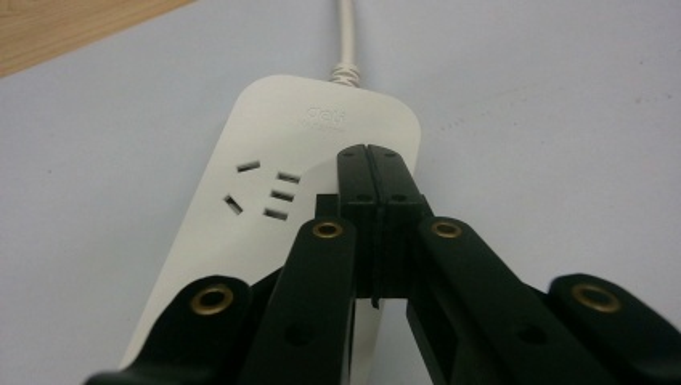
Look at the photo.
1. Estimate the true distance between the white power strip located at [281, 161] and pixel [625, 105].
About 0.152 m.
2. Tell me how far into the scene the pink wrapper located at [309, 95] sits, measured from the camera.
Not in frame.
